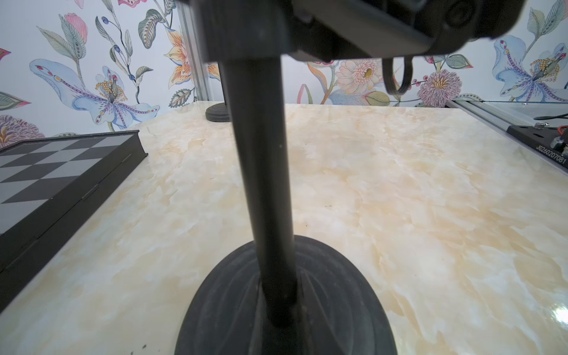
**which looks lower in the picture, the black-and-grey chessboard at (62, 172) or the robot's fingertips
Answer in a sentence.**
The robot's fingertips are lower in the picture.

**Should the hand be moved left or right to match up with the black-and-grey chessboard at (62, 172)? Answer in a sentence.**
The black-and-grey chessboard at (62, 172) is positioned to the gripper's left.

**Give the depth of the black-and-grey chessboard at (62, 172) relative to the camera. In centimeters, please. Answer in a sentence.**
The black-and-grey chessboard at (62, 172) is at a depth of 20.1 centimetres.

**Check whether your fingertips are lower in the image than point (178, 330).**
No.

